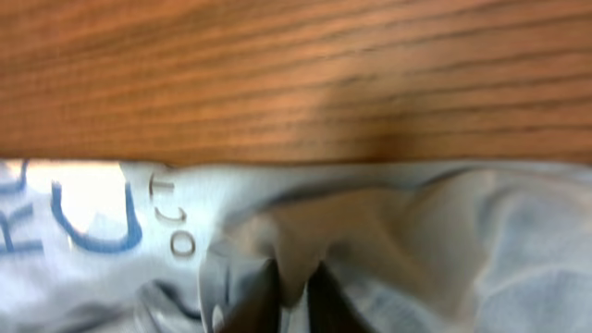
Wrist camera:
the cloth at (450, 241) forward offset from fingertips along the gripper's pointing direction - 0.033 metres
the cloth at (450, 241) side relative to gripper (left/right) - Right
